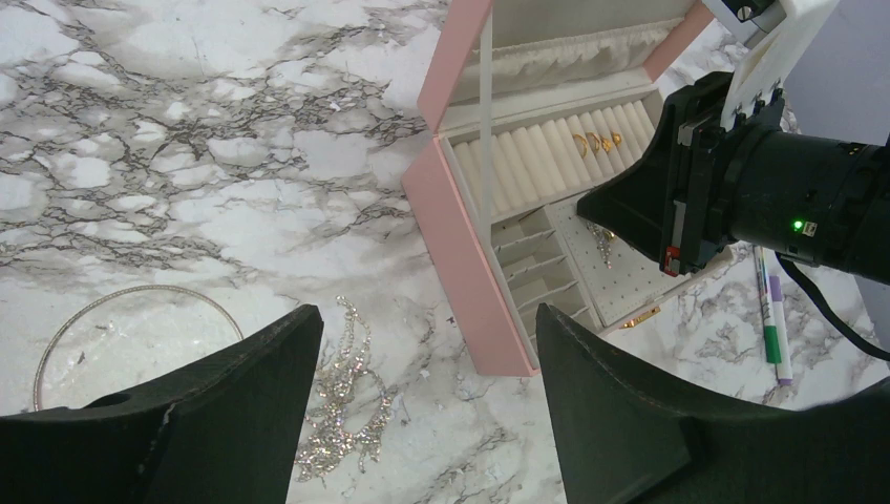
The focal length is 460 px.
**Question:** quick one: does the marble at (214, 135) move right or left to get to the pink rectangular jewellery box at (545, 67)?
**Answer:** right

**Question:** Will the fingertips go beyond the marble at (214, 135) if the gripper is pushed forward 20 inches? Return a boolean.
**Answer:** true

**Question:** Would a 20 inches advance along the gripper axis leave the fingertips short of the level of the pink rectangular jewellery box at (545, 67)? Return a boolean.
**Answer:** false

